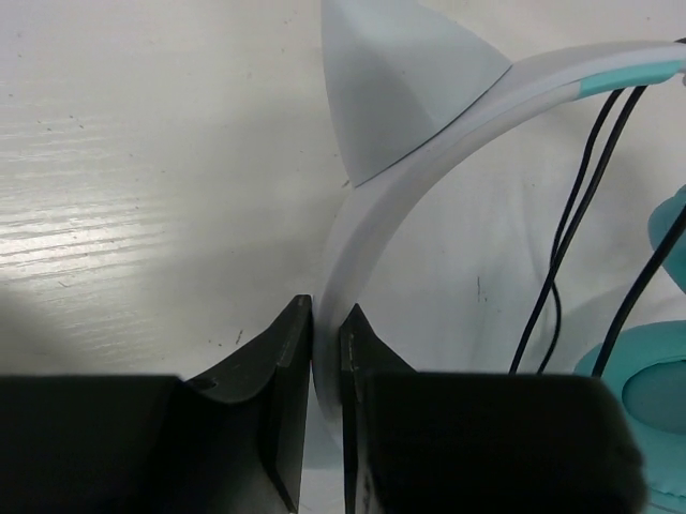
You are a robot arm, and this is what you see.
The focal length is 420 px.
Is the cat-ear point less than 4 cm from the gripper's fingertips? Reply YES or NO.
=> NO.
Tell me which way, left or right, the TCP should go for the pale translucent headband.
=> Right.
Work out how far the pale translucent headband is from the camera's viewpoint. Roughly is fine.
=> About 11 cm.
